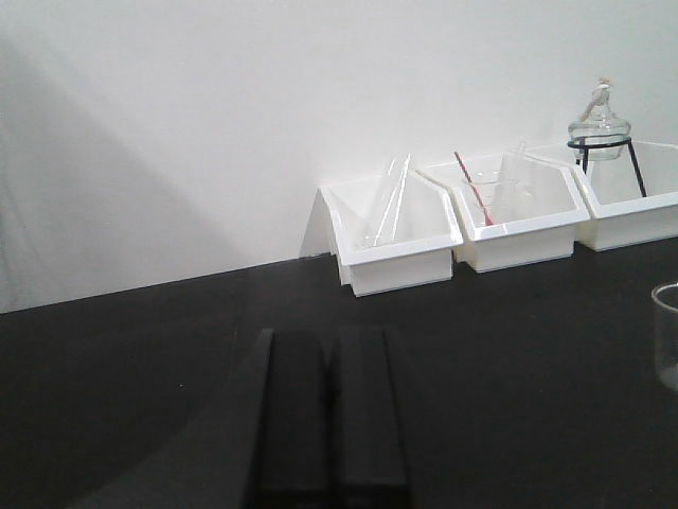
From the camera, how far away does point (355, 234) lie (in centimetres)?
81.4

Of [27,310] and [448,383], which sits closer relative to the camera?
[448,383]

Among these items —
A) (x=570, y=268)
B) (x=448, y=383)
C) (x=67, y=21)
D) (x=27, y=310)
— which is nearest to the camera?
(x=448, y=383)

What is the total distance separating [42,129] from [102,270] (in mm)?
225

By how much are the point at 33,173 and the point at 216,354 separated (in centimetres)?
43.0

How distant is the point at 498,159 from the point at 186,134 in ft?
1.595

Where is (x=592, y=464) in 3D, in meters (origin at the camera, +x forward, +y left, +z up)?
(0.344, -0.173, -0.152)

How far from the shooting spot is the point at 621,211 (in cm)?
63.8

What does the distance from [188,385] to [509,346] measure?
31.5 cm

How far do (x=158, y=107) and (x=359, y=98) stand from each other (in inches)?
11.76

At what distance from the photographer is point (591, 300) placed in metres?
0.551

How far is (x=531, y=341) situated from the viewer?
1.625 ft

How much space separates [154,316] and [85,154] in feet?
0.882

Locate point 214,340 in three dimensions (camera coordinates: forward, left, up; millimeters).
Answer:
(611, 131, -128)

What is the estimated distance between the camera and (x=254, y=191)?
0.817m

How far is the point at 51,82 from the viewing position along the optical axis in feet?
2.449

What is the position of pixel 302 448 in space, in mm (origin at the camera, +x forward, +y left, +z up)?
(78, 4, -32)

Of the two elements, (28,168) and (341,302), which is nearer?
(341,302)

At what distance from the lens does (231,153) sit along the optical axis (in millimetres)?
798

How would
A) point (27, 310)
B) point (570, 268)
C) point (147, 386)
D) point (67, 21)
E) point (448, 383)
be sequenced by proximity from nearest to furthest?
1. point (448, 383)
2. point (147, 386)
3. point (570, 268)
4. point (67, 21)
5. point (27, 310)

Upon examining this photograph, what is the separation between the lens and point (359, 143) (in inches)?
32.06

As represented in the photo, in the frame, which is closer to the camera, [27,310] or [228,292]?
[228,292]

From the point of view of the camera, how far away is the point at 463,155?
33.00 inches
